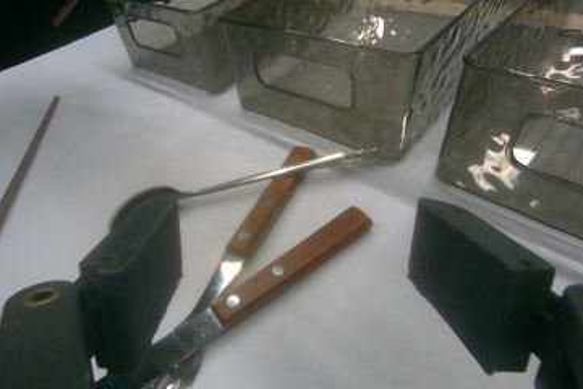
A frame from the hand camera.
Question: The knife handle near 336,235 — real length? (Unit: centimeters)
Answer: 9.6 cm

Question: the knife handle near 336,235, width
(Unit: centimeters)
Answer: 1.4 cm

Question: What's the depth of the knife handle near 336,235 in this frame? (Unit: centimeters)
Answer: 19.0 cm

